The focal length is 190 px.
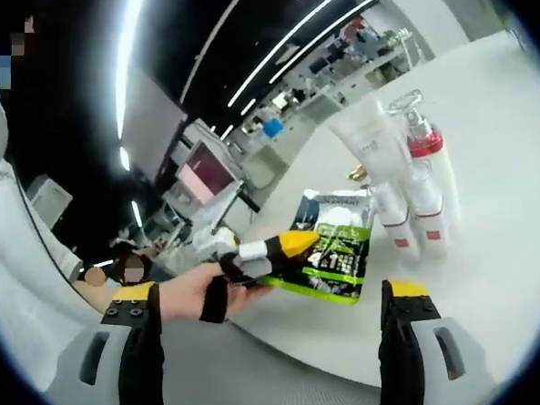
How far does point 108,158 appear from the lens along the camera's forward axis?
2.375m

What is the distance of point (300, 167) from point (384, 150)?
0.654 meters

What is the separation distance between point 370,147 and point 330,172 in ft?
1.309

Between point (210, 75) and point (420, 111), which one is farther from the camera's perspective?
point (210, 75)

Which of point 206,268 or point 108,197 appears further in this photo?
point 108,197

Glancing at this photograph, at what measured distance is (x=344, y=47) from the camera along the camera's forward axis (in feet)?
10.324

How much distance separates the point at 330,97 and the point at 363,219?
6.115 ft

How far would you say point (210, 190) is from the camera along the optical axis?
0.857 m

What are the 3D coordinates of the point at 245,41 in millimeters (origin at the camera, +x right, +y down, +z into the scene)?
(-474, -3121, 2747)

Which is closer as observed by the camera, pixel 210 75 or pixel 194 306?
pixel 194 306

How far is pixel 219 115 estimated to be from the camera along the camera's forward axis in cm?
448.4

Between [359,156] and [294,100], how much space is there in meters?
4.805

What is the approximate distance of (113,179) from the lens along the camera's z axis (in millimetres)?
2804

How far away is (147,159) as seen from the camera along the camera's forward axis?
80.4 cm

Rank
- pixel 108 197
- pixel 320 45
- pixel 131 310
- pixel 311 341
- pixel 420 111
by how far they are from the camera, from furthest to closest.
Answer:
pixel 320 45 → pixel 108 197 → pixel 311 341 → pixel 420 111 → pixel 131 310

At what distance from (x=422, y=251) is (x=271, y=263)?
184mm

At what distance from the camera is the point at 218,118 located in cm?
453.4

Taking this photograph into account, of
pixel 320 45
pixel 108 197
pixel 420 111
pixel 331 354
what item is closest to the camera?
pixel 420 111

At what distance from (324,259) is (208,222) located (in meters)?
0.565

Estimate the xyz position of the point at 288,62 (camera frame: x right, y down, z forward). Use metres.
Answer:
(0.452, -3.460, 3.835)

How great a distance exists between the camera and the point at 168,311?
0.201 metres

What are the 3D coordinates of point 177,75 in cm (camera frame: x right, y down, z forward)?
(-157.2, -214.0, 247.0)

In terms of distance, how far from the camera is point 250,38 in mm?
2748
